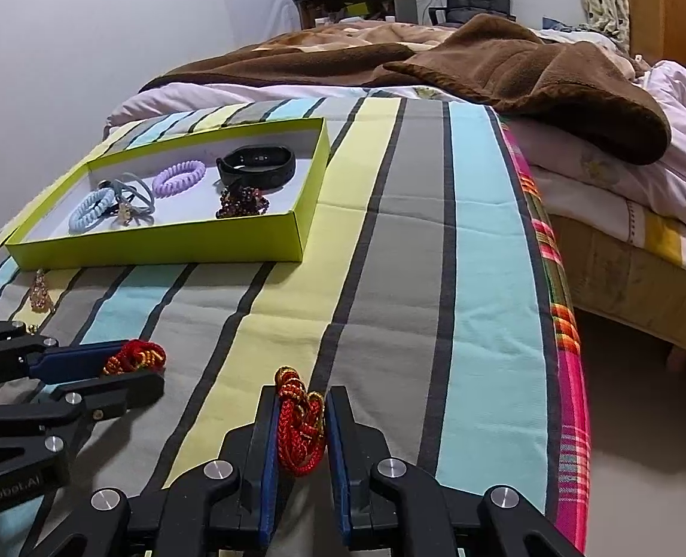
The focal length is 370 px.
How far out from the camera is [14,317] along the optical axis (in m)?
0.202

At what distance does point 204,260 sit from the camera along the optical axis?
21.6 cm

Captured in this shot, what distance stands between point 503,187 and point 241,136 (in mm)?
224

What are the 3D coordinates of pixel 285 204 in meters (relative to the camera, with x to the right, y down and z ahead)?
(-0.040, -0.052, 0.255)

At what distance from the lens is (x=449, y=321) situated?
0.169m

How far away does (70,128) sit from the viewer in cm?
104.2

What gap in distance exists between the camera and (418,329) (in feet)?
0.548

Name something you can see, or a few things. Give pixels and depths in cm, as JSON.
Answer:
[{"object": "lime-green tray", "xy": [183, 252], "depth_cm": 21.1}]

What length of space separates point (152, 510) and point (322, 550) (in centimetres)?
7.1

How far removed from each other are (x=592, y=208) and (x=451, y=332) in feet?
1.451

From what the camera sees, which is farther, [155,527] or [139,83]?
[139,83]

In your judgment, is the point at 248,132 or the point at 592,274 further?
the point at 592,274

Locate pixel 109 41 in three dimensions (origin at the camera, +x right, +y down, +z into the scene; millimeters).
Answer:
(-904, -1008, 1047)

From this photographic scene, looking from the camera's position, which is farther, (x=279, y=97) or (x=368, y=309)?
(x=279, y=97)

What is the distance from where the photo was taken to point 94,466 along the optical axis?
0.122 m

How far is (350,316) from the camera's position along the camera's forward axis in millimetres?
177

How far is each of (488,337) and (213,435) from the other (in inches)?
5.06

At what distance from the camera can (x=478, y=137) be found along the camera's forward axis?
311 mm
